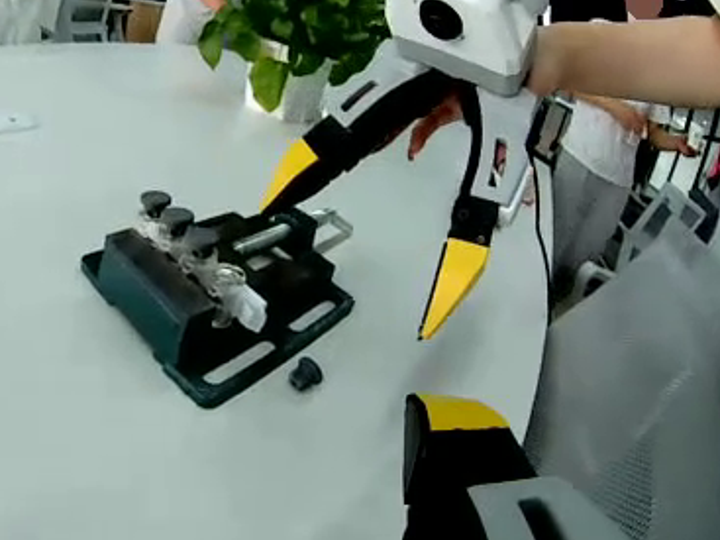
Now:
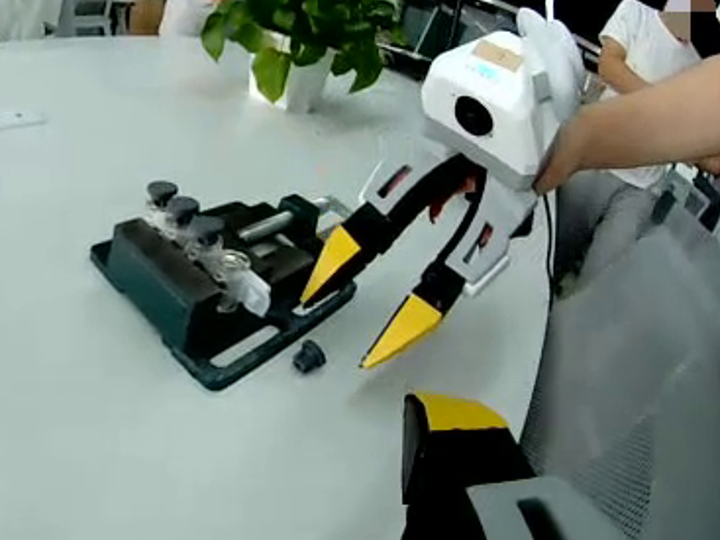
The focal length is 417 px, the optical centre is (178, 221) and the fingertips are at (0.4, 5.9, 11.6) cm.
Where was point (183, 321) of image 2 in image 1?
[176, 336]
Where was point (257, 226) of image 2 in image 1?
[253, 239]
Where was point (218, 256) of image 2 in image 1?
[213, 269]
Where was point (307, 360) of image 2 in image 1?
[303, 377]
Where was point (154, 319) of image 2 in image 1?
[145, 333]
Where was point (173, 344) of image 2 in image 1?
[165, 360]
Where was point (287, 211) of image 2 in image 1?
[284, 223]
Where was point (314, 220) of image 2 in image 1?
[312, 233]
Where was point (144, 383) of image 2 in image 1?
[136, 397]
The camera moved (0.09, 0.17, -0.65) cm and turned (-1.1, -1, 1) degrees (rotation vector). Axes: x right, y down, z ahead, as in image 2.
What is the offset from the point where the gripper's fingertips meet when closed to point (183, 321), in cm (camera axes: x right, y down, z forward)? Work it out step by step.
Match in image 1: (176, 336)
Lens distortion: small
With the camera's turn undone = (176, 336) rotated by (1.1, 1, -1) degrees = (185, 327)
Disparity in y = 327 − 321 = 6 px, too small to triangulate
Depth by eye ≈ 22.0 cm
Right of the camera = (x − centre x) × depth / focal length = (183 − 178) × 22.0 / 417 = 0.3 cm
Down from the camera = (y − centre y) × depth / focal length = (321 − 221) × 22.0 / 417 = 5.3 cm
Offset = (right, down, depth) − fingertips = (0.3, 5.3, 22.0) − (0.4, 5.9, 11.6) = (-0.1, -0.6, 10.4) cm
Would the fingertips close on that exact spot? no
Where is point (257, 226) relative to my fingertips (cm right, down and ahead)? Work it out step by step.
Match in image 1: (253, 239)
Lens distortion: small
With the camera's turn undone = (253, 239) rotated by (1.1, 1, -1) degrees = (261, 230)
Disparity in x = 261 − 257 = 4 px, too small to triangulate
Depth by eye ≈ 28.2 cm
Right of the camera = (x − centre x) × depth / focal length = (257 − 178) × 28.2 / 417 = 5.3 cm
Down from the camera = (y − centre y) × depth / focal length = (226 − 221) × 28.2 / 417 = 0.3 cm
Offset = (right, down, depth) − fingertips = (5.3, 0.3, 28.2) − (0.4, 5.9, 11.6) = (4.9, -5.6, 16.6) cm
Would the fingertips close on that exact spot? no
